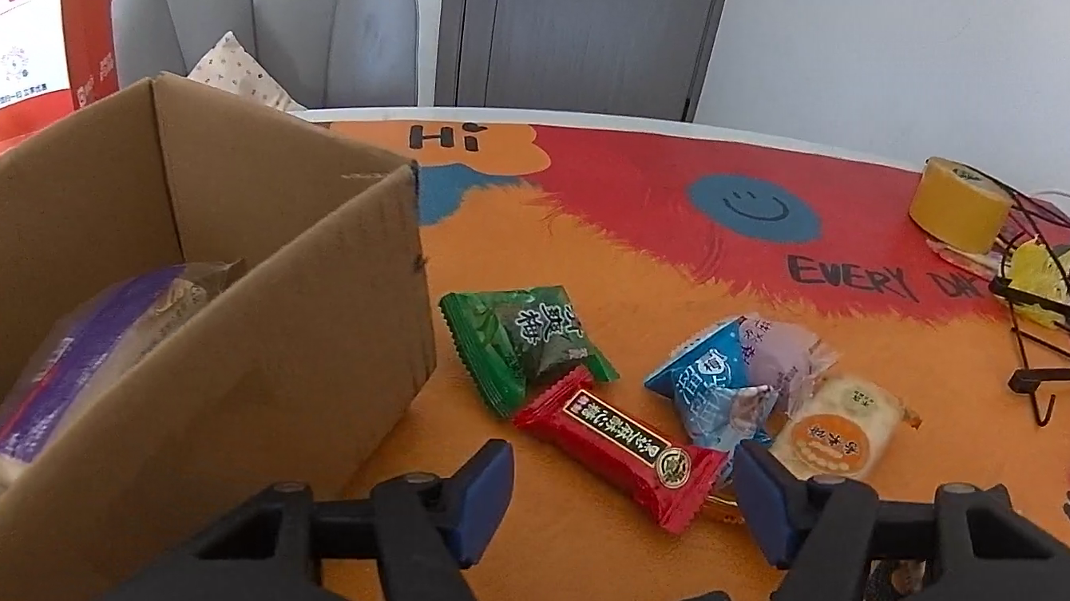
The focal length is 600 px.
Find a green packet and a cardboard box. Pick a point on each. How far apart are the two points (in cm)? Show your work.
Green packet: pixel (513, 339), depth: about 21.1 cm
Cardboard box: pixel (292, 375), depth: about 12.0 cm
Difference in the image plane: about 3.6 cm
Depth difference = 21.1 - 12.0 = 9.1 cm
Distance = sqrt(difference in the image plane^2 + depth difference^2) = sqrt(3.6^2 + 9.1^2) = 9.8 cm
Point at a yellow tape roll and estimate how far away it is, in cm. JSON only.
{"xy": [957, 206], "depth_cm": 40.1}
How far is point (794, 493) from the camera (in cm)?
10.1
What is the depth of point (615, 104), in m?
1.929
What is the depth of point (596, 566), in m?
0.178
